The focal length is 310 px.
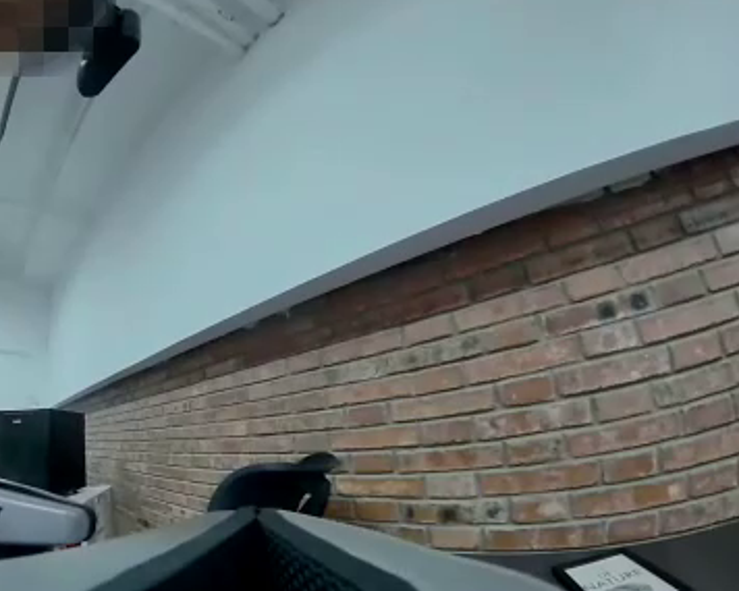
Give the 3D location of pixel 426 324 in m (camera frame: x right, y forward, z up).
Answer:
(0.131, 0.752, -0.064)

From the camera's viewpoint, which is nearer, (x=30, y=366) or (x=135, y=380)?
(x=135, y=380)

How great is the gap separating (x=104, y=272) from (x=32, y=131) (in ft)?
3.759

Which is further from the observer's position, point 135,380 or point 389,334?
point 135,380

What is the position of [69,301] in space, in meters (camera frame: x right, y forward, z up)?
(-2.506, 1.920, 0.072)

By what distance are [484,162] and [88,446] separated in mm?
2717

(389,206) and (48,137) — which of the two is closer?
(389,206)

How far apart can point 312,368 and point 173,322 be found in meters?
0.594

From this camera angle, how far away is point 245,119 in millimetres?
1093

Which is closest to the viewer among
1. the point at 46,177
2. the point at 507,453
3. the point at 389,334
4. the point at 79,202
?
the point at 507,453

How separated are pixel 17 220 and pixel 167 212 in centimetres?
210.9

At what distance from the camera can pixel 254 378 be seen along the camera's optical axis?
0.933m

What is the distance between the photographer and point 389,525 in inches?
24.95

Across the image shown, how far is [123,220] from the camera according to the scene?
153.7 centimetres

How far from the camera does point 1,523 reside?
5.6 centimetres

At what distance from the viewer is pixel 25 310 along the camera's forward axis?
210.6 cm

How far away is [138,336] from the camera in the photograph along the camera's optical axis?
112.9 cm

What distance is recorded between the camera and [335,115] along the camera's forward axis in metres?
0.869

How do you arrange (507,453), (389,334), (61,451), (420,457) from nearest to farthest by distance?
1. (507,453)
2. (420,457)
3. (389,334)
4. (61,451)

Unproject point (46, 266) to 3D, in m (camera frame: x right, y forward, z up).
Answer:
(-3.275, 2.227, 0.506)

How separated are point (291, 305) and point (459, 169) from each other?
53.2 centimetres

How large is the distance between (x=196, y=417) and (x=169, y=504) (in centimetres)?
45.7

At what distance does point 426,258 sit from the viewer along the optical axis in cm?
79.6
